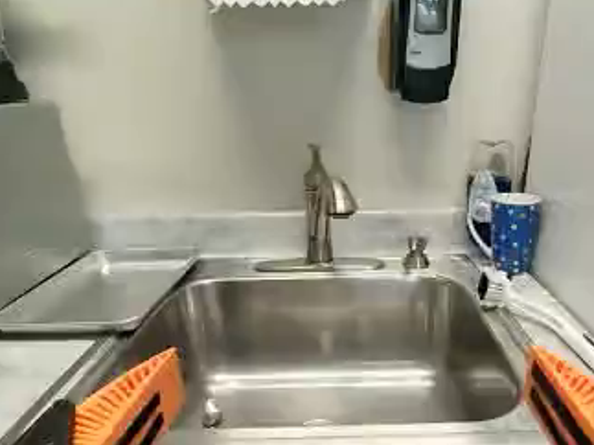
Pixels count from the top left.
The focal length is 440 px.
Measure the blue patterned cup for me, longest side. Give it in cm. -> 14.6 cm.
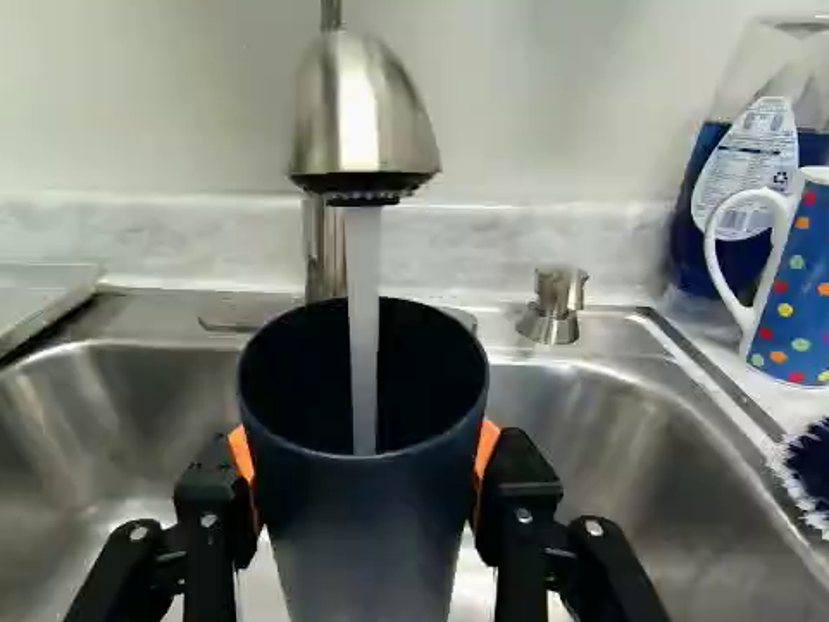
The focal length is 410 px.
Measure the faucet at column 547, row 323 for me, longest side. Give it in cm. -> 6.7 cm.
